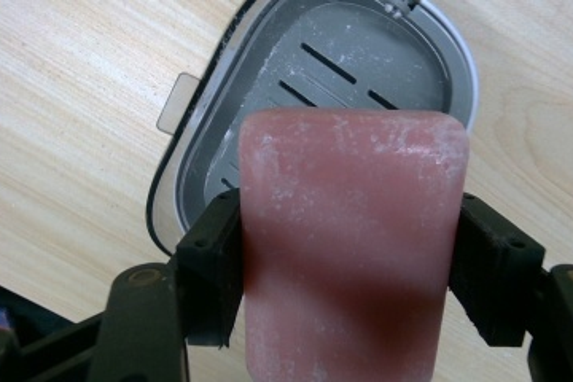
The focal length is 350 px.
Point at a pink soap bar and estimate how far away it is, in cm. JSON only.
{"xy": [352, 172], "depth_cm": 7.4}
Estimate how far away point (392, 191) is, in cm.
7.5
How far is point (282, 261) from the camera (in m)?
0.081
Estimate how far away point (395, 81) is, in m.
0.124
